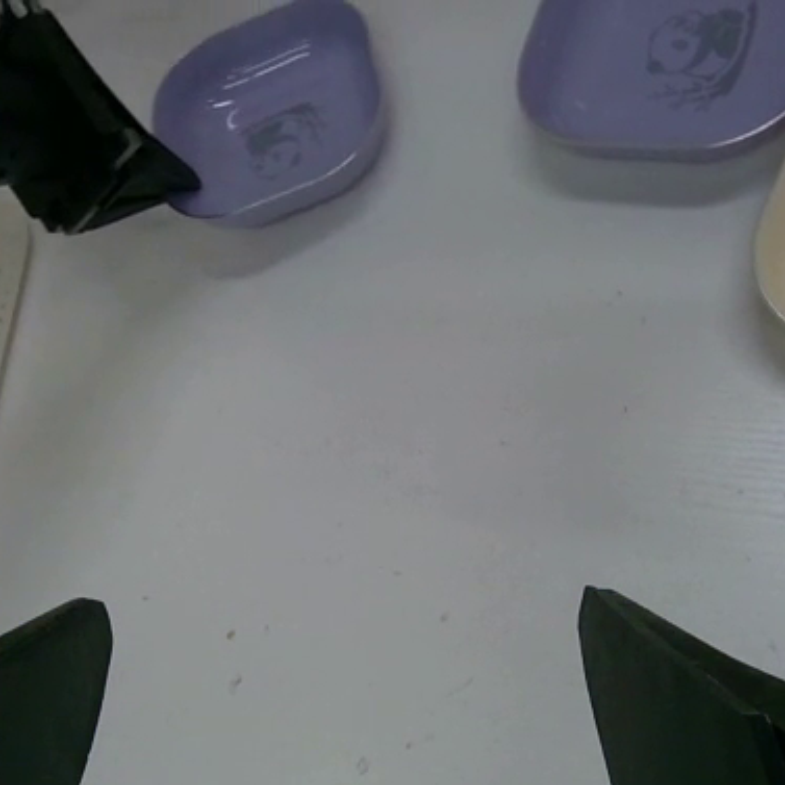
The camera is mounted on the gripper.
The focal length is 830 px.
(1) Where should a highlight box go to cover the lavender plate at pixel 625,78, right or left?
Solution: right
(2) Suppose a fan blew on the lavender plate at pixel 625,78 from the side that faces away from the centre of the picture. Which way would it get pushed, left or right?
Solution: left
